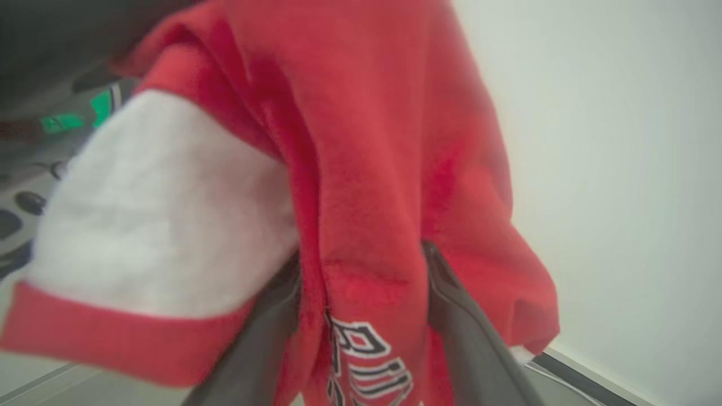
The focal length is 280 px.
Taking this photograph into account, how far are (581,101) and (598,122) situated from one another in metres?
0.041

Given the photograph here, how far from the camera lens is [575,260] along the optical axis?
0.502m

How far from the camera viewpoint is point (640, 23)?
340mm

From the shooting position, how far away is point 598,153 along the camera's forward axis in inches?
16.72

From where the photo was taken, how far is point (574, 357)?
1.844ft

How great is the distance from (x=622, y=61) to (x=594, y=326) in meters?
0.454

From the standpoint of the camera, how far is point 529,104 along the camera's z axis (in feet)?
1.542

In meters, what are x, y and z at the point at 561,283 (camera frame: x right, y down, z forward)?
(0.391, 0.113, 0.532)

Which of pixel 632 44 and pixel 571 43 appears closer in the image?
pixel 632 44

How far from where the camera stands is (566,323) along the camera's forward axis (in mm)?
552

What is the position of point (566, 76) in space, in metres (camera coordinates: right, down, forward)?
(0.321, -0.231, 0.420)

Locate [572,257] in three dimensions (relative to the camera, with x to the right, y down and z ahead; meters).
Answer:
(0.390, 0.060, 0.503)

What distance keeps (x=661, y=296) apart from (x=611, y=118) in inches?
11.66

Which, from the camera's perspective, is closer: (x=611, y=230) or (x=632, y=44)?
(x=632, y=44)

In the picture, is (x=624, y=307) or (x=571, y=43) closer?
(x=571, y=43)

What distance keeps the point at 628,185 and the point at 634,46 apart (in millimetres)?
195

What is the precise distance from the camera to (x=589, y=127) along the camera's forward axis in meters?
0.421

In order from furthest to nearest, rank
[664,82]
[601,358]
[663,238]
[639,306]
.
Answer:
1. [601,358]
2. [639,306]
3. [663,238]
4. [664,82]

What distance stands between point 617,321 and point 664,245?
0.533 ft

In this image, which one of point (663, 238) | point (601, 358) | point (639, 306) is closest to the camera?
point (663, 238)

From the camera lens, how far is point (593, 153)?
429 mm

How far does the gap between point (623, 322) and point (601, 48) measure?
454 millimetres

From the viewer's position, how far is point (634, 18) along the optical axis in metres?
0.342
